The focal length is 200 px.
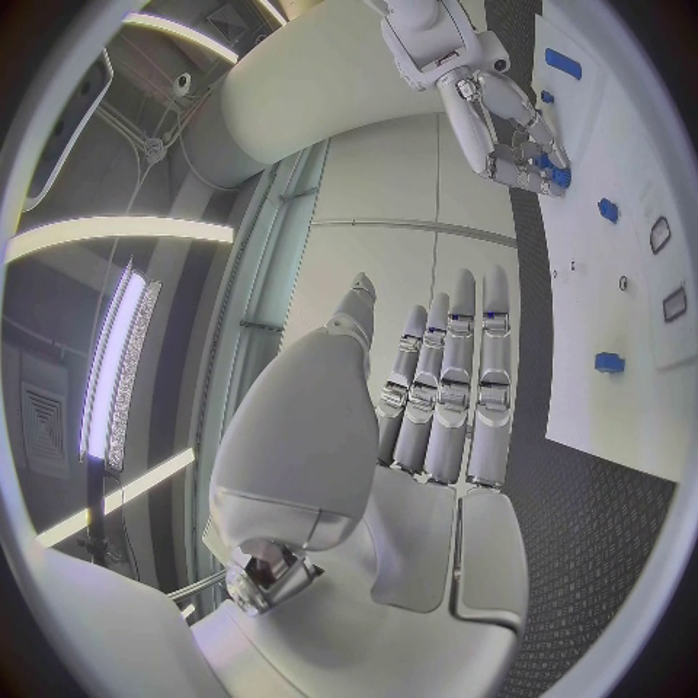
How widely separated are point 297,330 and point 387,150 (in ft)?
3.852

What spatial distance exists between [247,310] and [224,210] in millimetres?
889

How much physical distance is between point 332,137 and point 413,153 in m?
0.736

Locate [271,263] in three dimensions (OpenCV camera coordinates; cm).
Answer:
(-75.3, -66.3, 166.4)

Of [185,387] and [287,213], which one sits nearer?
[185,387]

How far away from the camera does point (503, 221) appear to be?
31.70 inches

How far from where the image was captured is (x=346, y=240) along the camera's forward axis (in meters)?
1.112

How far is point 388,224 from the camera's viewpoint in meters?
1.029

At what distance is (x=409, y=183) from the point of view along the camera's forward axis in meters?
1.005

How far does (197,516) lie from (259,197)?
2541 mm

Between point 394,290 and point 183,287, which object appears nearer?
point 394,290

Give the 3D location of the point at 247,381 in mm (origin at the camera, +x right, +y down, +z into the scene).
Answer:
(-926, 204, 1593)

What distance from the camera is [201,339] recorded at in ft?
4.336

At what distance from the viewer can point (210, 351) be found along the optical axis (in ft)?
4.473

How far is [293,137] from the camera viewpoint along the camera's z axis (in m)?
1.143

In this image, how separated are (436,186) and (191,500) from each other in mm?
2838

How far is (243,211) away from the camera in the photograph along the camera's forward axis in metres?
1.438

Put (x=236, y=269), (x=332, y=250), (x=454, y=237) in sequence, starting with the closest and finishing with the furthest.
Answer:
1. (x=454, y=237)
2. (x=332, y=250)
3. (x=236, y=269)

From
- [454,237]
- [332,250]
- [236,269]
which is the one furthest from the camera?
[236,269]

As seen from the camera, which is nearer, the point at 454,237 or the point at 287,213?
the point at 454,237

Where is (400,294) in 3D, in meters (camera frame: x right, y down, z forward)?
(0.248, -0.241, 0.972)

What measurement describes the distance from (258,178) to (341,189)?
0.972 meters

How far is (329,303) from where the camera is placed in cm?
109.9
